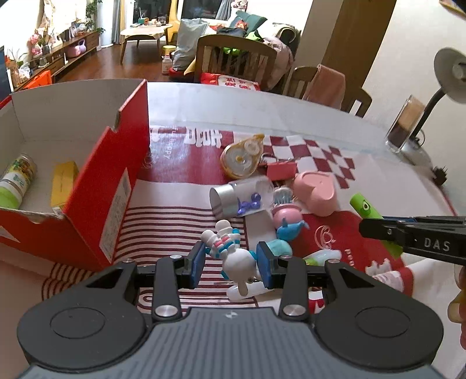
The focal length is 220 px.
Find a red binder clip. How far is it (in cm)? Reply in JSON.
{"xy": [281, 169], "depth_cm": 29.4}
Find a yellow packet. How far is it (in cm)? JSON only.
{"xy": [62, 181], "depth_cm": 19.7}
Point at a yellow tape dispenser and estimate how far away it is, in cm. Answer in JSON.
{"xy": [241, 155], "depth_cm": 29.1}
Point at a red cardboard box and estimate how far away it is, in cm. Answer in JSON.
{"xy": [116, 174], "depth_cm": 18.6}
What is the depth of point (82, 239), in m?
0.122
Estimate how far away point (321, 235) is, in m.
0.254
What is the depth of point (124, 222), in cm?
21.8
